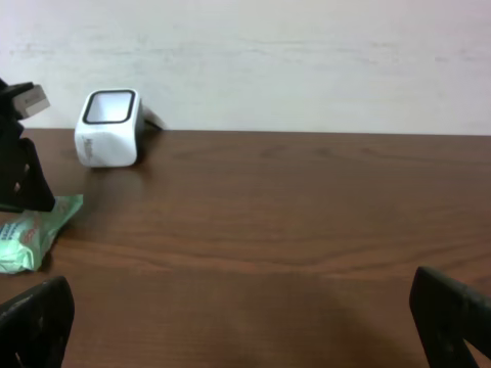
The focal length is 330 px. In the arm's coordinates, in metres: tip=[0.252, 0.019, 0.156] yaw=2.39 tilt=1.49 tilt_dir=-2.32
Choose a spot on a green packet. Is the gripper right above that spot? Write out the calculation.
Green packet: pixel (9, 251)
Where the gripper would land: below the image
Gap right in the image ≈ -0.212 m
Gap up in the image ≈ 0.167 m
Image right, in the arm's axes = (cos(yaw), sin(yaw)) = (cos(2.39), sin(2.39)) = (-0.731, 0.683)
Image up, in the arm's axes = (-sin(yaw), cos(yaw)) = (-0.683, -0.731)
Move = gap right * image right + gap up * image up = -0.212 * (-0.731, 0.683) + 0.167 * (-0.683, -0.731) = (0.041, -0.267) m
New position = tip + move = (0.252, 0.019) + (0.041, -0.267) = (0.293, -0.248) m
Distance to move = sqrt(0.041^2 + (-0.267)^2) = 0.270 m
Lined up (within 0.02 m)? 0.270 >= 0.02, so no
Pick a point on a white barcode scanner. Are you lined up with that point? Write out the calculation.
White barcode scanner: pixel (109, 129)
Where the gripper would land: below the image
Gap right in the image ≈ -0.182 m
Gap up in the image ≈ 0.380 m
Image right, in the arm's axes = (cos(yaw), sin(yaw)) = (cos(2.39), sin(2.39)) = (-0.731, 0.683)
Image up, in the arm's axes = (-sin(yaw), cos(yaw)) = (-0.683, -0.731)
Move = gap right * image right + gap up * image up = -0.182 * (-0.731, 0.683) + 0.380 * (-0.683, -0.731) = (-0.126, -0.402) m
New position = tip + move = (0.252, 0.019) + (-0.126, -0.402) = (0.126, -0.383) m
Distance to move = sqrt((-0.126)^2 + (-0.402)^2) = 0.421 m
Lined up (within 0.02 m)? 0.421 >= 0.02, so no
